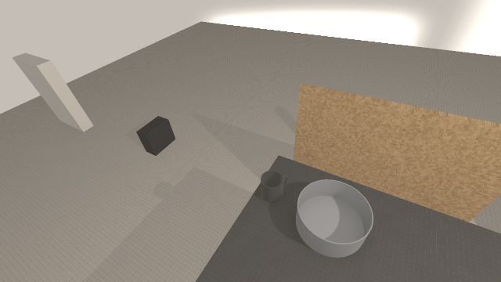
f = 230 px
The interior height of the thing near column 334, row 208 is 10.2 centimetres.
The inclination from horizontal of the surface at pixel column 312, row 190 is 89°.
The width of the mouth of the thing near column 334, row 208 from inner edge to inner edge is 25.0 centimetres.
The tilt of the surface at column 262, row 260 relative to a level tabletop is 0°.
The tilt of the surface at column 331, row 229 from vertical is 90°.
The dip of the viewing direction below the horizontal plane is 42°.
